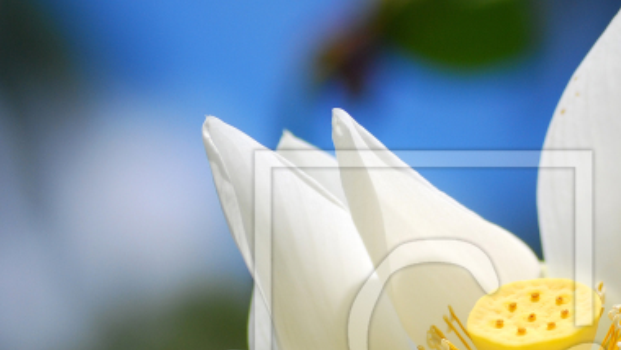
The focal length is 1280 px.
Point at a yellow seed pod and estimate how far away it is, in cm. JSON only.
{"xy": [533, 319], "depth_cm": 28.5}
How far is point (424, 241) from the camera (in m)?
0.303
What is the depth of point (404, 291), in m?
0.307
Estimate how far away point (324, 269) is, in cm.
29.0
